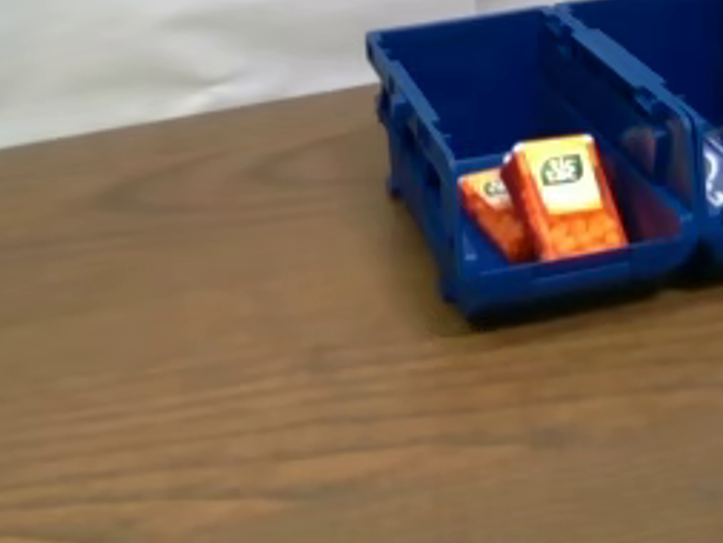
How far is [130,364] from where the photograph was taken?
0.398 m

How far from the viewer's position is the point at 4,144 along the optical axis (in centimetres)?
59.8

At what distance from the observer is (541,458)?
33.4 cm

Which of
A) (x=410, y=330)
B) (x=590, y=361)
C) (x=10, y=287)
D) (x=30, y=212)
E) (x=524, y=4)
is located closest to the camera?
(x=590, y=361)

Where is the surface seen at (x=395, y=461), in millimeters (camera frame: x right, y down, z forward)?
(12, 69, 338)

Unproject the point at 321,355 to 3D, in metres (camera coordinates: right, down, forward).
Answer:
(-0.017, 0.035, 0.393)

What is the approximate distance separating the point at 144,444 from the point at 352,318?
0.108 metres

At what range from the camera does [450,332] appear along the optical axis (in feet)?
1.309

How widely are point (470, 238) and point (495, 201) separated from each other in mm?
23

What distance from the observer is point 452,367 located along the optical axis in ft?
1.243

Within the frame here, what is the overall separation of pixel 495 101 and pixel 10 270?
0.271 meters

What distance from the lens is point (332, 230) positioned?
47.6cm

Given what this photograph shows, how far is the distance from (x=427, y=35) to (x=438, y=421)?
0.215 metres

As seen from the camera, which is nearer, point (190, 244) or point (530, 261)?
point (530, 261)

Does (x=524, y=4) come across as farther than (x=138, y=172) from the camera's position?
Yes

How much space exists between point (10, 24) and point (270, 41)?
0.534ft

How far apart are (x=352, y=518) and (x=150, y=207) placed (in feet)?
0.844

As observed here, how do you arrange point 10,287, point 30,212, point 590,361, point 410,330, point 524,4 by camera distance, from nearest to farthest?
point 590,361
point 410,330
point 10,287
point 30,212
point 524,4

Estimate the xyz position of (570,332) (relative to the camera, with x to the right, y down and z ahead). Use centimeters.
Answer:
(8.7, 2.5, 39.2)

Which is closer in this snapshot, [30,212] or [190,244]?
[190,244]

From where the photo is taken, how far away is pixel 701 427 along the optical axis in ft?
1.116

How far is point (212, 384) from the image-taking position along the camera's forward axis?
0.382 m

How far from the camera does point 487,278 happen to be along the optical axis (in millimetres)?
372
